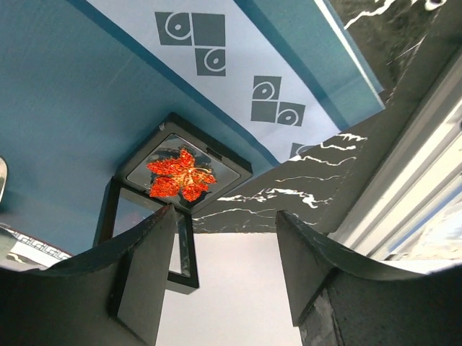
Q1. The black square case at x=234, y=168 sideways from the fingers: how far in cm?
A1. right 0.4

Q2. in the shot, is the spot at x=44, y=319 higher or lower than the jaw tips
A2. lower

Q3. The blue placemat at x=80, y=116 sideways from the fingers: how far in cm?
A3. left 8.7

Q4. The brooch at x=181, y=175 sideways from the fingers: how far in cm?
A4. left 3.1

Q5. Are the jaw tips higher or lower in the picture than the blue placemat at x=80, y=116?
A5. lower

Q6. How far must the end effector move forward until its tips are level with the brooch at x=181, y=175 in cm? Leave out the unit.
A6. 3.7

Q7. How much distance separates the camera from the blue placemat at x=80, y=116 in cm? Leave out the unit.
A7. 16.3

